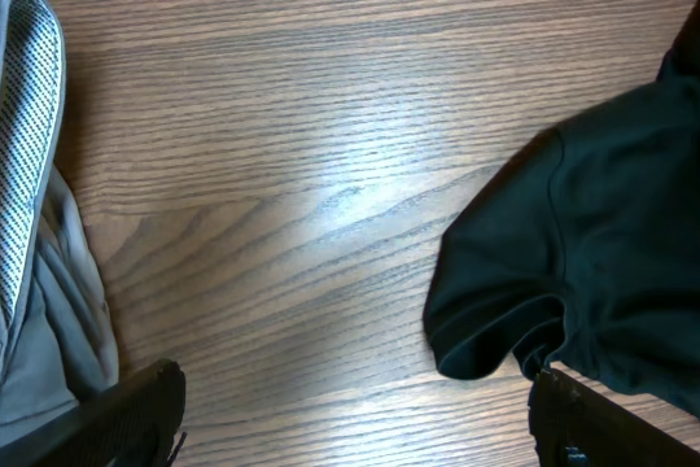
The gripper must shift which way to line up with the black garment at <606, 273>, left or right?
That's right.
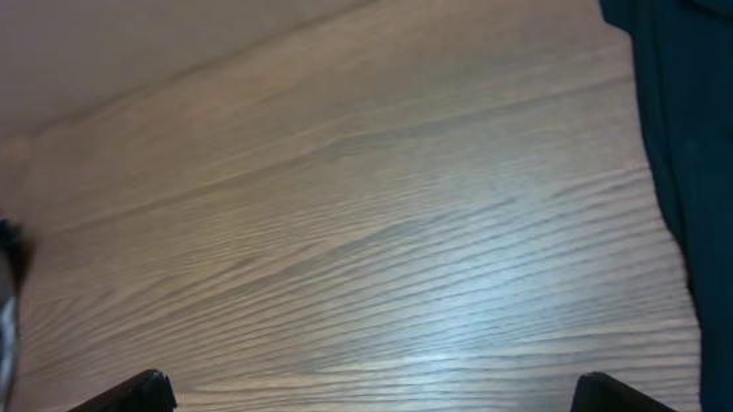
The gripper must shift which way to line up with the black garment at <697, 64>, left or right?
That's right.
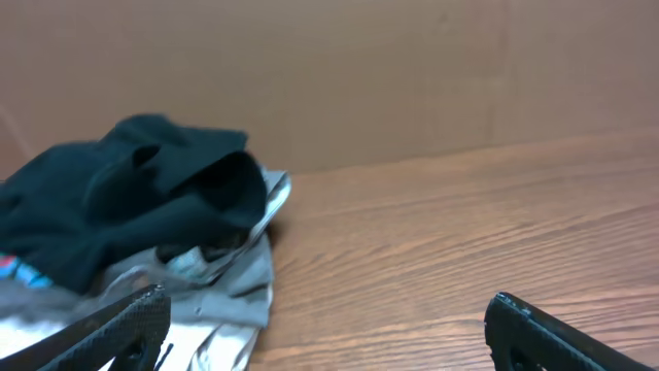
The gripper must shift which way to line up with the black garment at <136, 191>, left or right?
That's left.
